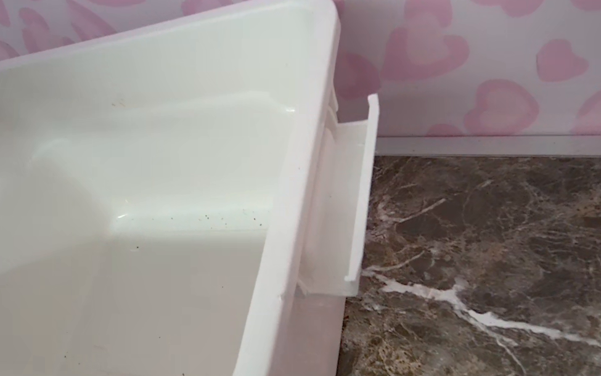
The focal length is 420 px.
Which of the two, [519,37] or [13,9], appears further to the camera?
[13,9]

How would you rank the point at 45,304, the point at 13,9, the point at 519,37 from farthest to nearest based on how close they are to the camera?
the point at 13,9
the point at 45,304
the point at 519,37

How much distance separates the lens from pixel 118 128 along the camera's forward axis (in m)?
0.36

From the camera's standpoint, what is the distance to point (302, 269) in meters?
0.17

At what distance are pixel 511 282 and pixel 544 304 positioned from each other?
0.03 meters

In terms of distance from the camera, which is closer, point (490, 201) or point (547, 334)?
point (547, 334)

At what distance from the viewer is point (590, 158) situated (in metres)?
0.33

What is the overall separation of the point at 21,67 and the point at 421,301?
0.35 metres

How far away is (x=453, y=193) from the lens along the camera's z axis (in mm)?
345

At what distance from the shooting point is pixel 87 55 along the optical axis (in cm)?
31.3

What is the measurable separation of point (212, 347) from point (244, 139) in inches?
6.38

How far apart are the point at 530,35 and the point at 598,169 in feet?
0.35

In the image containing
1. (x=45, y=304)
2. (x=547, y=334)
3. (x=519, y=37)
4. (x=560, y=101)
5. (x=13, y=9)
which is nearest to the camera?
(x=547, y=334)

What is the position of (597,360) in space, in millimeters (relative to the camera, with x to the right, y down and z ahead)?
(186, 102, 245)

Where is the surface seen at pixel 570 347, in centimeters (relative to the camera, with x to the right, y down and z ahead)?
(17.5, 9.7, 25.4)

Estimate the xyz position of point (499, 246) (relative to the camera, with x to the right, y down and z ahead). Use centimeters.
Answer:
(15.0, 4.3, 30.8)

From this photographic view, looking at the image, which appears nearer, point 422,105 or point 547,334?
point 547,334

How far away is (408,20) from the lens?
332mm

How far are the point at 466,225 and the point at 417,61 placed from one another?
132 millimetres

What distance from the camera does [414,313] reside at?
0.30 meters

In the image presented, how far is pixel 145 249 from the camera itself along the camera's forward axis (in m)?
0.42

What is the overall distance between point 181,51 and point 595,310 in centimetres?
31.7

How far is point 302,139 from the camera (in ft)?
0.62
